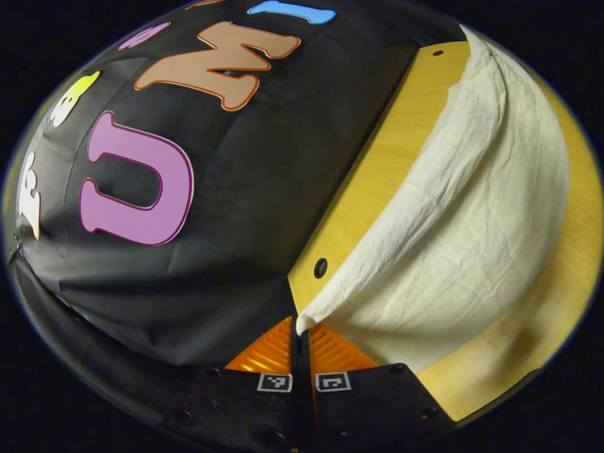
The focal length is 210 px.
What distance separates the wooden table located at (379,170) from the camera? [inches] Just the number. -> 17.0
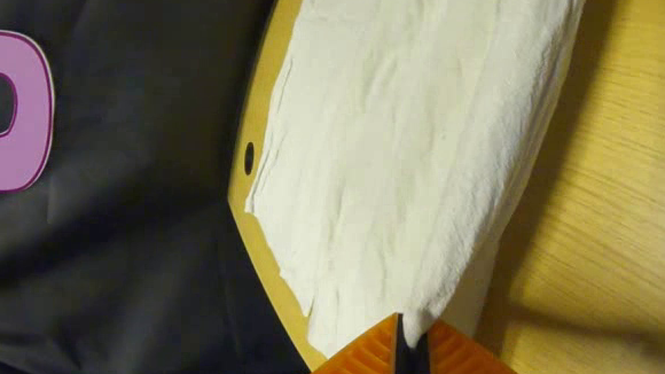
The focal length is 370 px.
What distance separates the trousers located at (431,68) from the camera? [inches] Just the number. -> 7.3
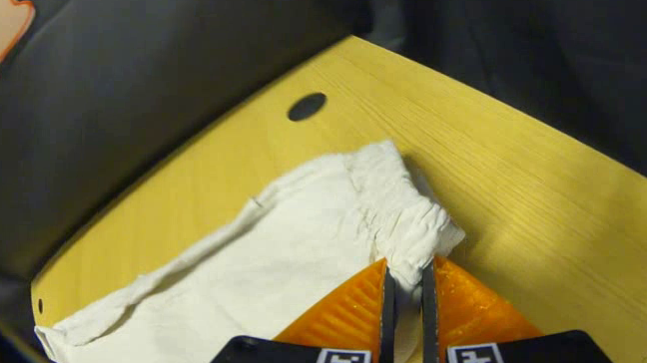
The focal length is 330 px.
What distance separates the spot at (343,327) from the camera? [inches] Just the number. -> 3.7
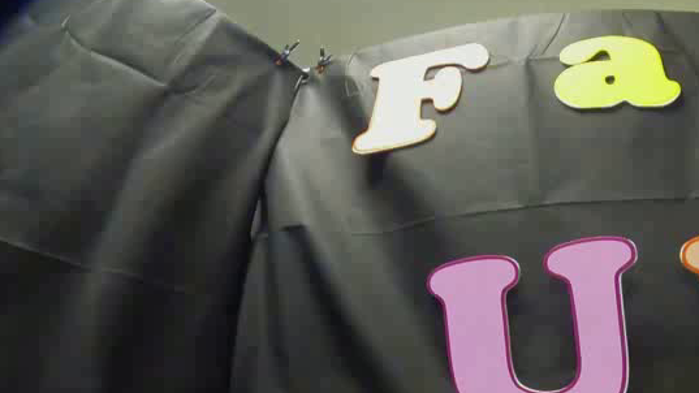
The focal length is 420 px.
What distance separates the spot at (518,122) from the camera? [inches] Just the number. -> 29.0
